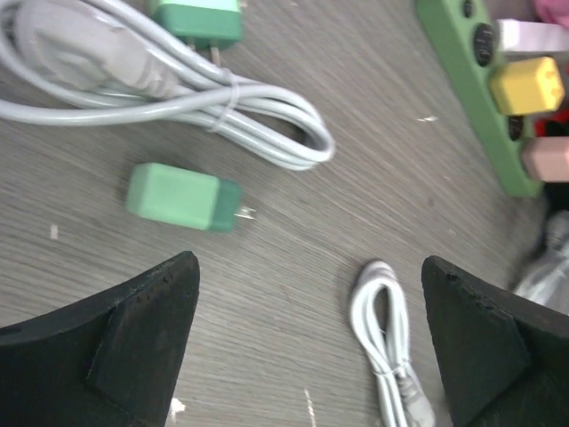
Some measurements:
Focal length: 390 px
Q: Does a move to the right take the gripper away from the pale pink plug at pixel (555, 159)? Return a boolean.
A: False
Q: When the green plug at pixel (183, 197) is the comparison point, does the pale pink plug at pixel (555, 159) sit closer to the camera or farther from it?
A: farther
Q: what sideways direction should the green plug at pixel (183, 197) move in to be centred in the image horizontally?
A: right
